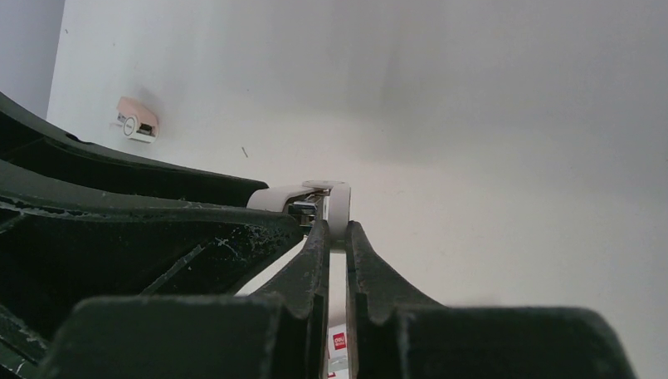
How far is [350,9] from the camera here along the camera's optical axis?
0.941 ft

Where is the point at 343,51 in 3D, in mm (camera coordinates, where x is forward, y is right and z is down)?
(287, 7, -111)

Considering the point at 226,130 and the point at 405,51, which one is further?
the point at 226,130

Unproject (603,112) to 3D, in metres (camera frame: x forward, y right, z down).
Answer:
(0.191, 0.149, -0.042)

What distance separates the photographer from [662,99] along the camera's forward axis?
0.178 metres

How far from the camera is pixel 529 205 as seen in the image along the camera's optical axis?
8.13 inches

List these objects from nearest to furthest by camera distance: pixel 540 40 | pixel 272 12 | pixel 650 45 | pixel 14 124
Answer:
1. pixel 14 124
2. pixel 650 45
3. pixel 540 40
4. pixel 272 12

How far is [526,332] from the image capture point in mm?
31

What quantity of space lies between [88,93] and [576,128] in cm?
58.5

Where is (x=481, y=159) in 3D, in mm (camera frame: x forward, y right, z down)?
(223, 93, -19)

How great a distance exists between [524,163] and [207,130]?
0.293 m

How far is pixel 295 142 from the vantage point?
0.995ft

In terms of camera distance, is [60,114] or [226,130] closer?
[226,130]

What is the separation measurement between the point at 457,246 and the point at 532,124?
87mm

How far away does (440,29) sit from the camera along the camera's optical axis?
0.246 meters

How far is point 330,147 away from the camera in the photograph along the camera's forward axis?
0.284m

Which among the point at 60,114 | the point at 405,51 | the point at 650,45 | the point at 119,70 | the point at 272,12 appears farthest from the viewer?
the point at 60,114

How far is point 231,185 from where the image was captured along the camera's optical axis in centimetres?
15.6

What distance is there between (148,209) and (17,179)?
31mm

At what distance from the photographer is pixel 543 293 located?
0.198 metres

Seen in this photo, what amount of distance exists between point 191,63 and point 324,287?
377 mm

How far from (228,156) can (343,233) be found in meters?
0.247
